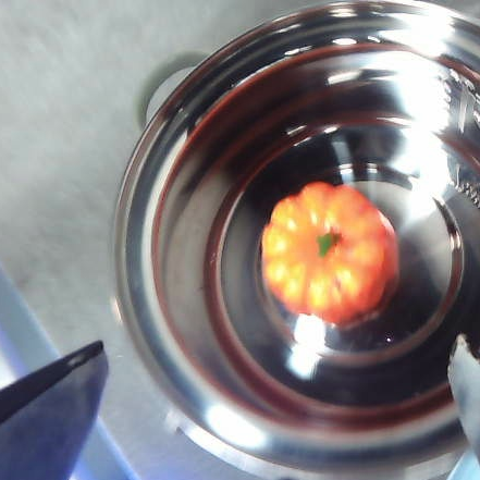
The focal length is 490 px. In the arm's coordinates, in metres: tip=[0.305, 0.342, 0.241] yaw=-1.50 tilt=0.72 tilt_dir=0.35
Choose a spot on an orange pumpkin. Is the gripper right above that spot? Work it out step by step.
Orange pumpkin: pixel (328, 253)
Going straight down, the gripper lands at: (344, 390)
Error right in the picture ≈ -0.001 m
Error up in the picture ≈ 0.067 m
Picture right, in the arm's axes = (cos(yaw), sin(yaw)) = (cos(-1.50), sin(-1.50)) = (0.071, -0.997)
Picture up, in the arm's axes = (-sin(yaw), cos(yaw)) = (0.997, 0.071)
Move = error right × picture right + error up × picture up = -0.001 × (0.071, -0.997) + 0.067 × (0.997, 0.071) = (0.067, 0.006) m
Target = tip + move = (0.305, 0.342) + (0.067, 0.006) = (0.372, 0.348) m
Length of the move = √(0.067² + 0.006²) = 0.067 m
Lined up (within 0.02 m)? 0.067 ≥ 0.02, so no
